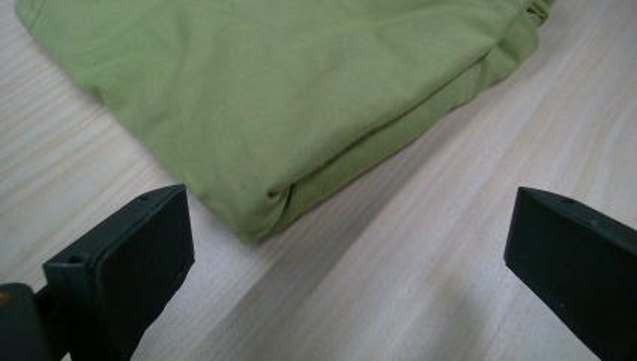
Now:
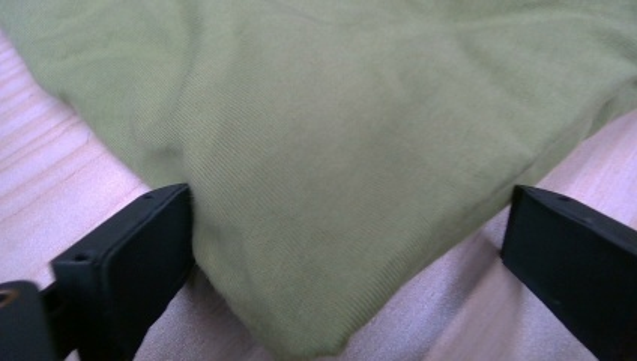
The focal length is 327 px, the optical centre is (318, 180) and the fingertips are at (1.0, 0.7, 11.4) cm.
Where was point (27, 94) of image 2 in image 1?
[67, 96]
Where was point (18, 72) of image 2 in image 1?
[61, 81]
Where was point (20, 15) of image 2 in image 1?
[62, 40]
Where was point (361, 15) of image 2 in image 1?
[307, 21]
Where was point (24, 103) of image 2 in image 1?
[65, 102]
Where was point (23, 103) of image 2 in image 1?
[64, 102]
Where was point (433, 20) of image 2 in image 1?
[360, 21]
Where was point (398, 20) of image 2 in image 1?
[334, 23]
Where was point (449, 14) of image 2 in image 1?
[372, 15]
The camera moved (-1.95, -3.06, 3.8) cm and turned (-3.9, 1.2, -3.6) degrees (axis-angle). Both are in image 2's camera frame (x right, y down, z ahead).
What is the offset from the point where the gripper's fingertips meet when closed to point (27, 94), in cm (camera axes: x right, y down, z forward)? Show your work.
In image 1: (67, 96)
Lens distortion: small
With the camera's turn undone = (67, 96) rotated by (3.9, -1.2, 3.6) degrees = (57, 54)
Parallax in y = 54 - 94 = -40 px
Pixels from centre = 54 - 180 = -126 px
Depth = (focal length * move down - pixels from centre * move ahead) / parallax = (327 * (-3.06) - (-126) * 3.8) / (-40) = (-1000.62 - (-478.8)) / (-40) = -521.82 / (-40) = 13.0 cm
Right of the camera ~ -11.7 cm
Down from the camera ~ -3.5 cm
Offset = (right, down, depth) - fingertips = (-11.7, -3.5, 13.0) - (1.0, 0.7, 11.4) = (-12.7, -4.2, 1.6) cm
Between the fingers? no
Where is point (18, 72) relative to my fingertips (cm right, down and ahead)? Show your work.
In image 1: (61, 81)
Lens distortion: small
With the camera's turn undone = (61, 81) rotated by (3.9, -1.2, 3.6) degrees = (51, 37)
Parallax in y = 37 - 72 = -35 px
Pixels from centre = 37 - 180 = -143 px
Depth = (focal length * move down - pixels from centre * move ahead) / parallax = (327 * (-3.06) - (-143) * 3.8) / (-35) = (-1000.62 - (-543.4)) / (-35) = -457.22 / (-35) = 13.1 cm
Right of the camera = (x - centre x) * depth / focal length = (18 - 318) * 13.1 / 327 = -12.0 cm
Down from the camera = (y - centre y) * depth / focal length = (72 - 180) * 13.1 / 327 = -4.3 cm
Offset = (right, down, depth) - fingertips = (-12.0, -4.3, 13.1) - (1.0, 0.7, 11.4) = (-13.0, -5.0, 1.7) cm
Between the fingers? no
